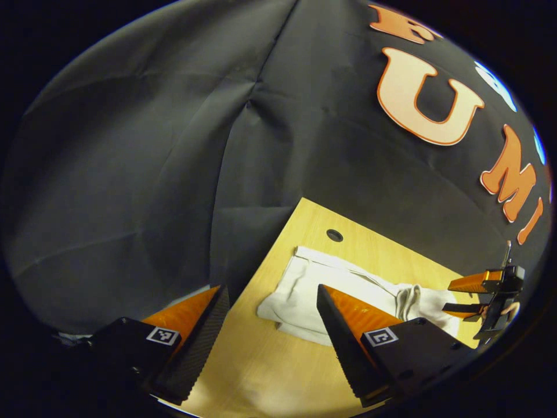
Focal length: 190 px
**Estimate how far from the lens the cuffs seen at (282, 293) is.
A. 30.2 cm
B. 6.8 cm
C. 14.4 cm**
A. 30.2 cm

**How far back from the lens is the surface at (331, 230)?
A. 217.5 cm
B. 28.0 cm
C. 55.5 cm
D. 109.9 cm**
C. 55.5 cm

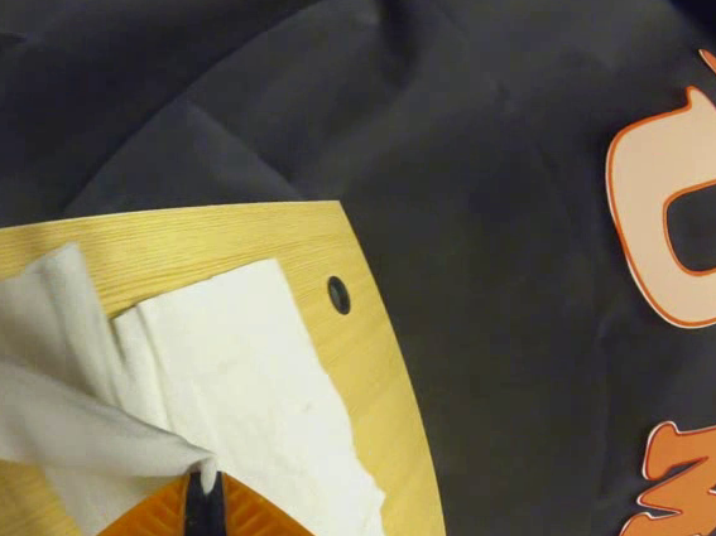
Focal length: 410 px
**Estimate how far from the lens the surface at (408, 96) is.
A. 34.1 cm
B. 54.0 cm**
B. 54.0 cm

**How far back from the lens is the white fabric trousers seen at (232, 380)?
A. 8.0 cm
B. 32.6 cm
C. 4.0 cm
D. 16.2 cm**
B. 32.6 cm

